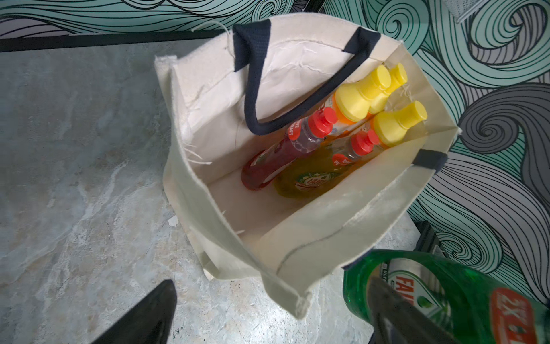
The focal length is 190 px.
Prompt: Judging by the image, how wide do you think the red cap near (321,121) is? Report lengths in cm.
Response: 3.6 cm

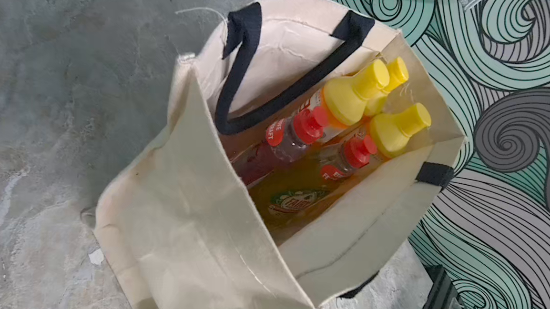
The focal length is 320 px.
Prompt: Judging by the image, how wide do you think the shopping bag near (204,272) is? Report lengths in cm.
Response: 16.6 cm

